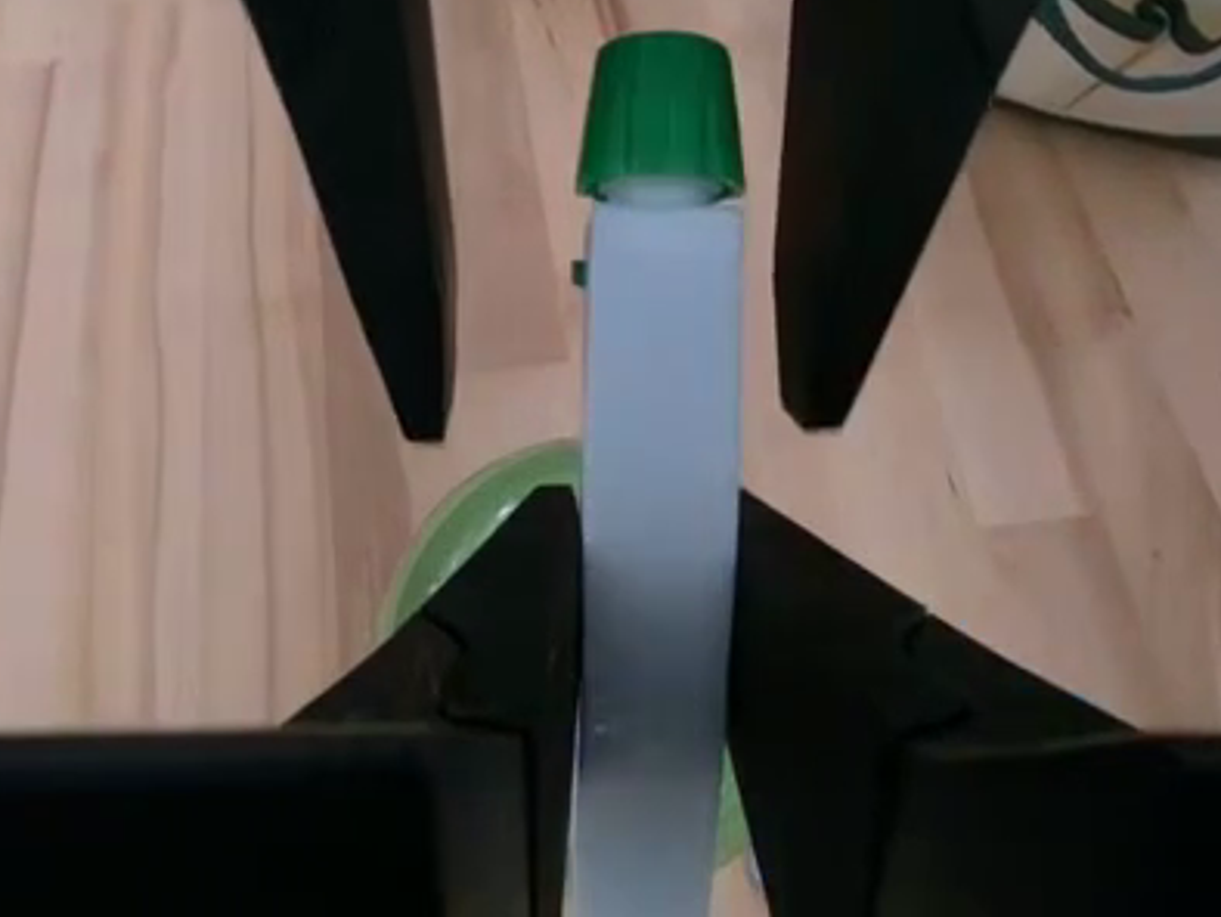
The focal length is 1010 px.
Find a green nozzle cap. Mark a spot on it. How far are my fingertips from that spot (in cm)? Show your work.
Where the fingertips would meet: at (646, 543), depth ≈ 11.0 cm
Green nozzle cap: at (664, 100), depth ≈ 8.8 cm
Forward = object depth − fingertip depth = 8.8 − 11.0 = -2.2 cm
Right of the fingertips ≈ 0.0 cm
Down from the fingertips ≈ -4.3 cm
Distance = √(forward² + right² + down²) = √((-2.2)² + 0.0² + (-4.3)²) = 4.8 cm
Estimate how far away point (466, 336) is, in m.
0.390
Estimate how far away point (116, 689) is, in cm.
32.8
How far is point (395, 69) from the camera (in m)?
0.082
